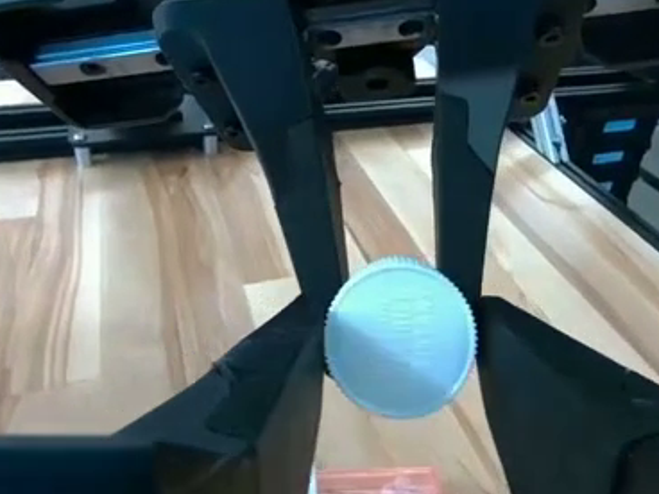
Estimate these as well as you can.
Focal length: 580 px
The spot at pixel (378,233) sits 440 mm from the camera.
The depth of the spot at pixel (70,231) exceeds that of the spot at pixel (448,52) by 297 mm.
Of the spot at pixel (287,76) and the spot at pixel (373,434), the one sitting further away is the spot at pixel (373,434).
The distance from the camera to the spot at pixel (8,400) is 308 mm.
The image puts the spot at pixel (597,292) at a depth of 396 mm.
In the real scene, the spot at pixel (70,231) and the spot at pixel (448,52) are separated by 366 mm, point to point.
